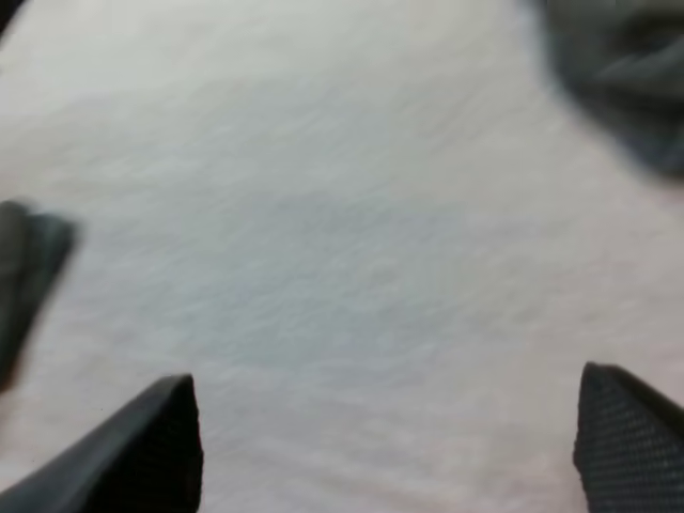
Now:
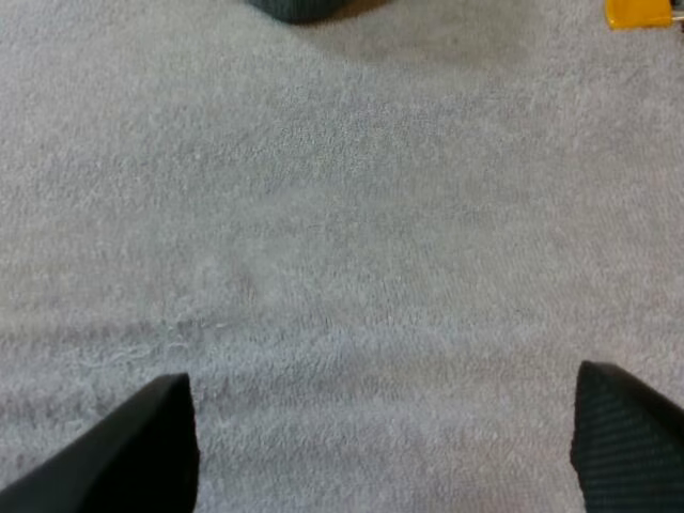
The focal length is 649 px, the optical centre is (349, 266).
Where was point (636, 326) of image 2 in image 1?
out of view
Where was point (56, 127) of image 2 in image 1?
[385, 261]
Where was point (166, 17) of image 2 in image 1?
[497, 151]
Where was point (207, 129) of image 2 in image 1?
[540, 301]
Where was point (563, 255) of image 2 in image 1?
out of view
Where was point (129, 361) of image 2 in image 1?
out of view
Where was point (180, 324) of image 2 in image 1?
out of view
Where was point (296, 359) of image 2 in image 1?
out of view
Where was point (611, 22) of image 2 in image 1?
out of view
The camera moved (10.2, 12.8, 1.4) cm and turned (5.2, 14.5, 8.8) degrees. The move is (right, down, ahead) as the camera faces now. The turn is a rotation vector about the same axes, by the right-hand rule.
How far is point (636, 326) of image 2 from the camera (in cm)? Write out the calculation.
Match in image 1: out of view, so can't triangulate
Depth by eye ≈ 27.8 cm
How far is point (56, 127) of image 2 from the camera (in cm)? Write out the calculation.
Match in image 1: (385, 261)
Lens distortion: small
Without the rotation = (385, 261) rotated by (-5.2, -14.5, -8.8) degrees = (223, 328)
Disparity in y = 328 - 127 = 201 px
Pixels from centre = 328 - 266 = 62 px
Depth = (focal length × move down - pixels from centre × move ahead) / disparity = (649 × 12.8 - 62 × 1.4) / 201 = (8307.2 - 86.8) / 201 = 8220.4 / 201 = 40.9 cm
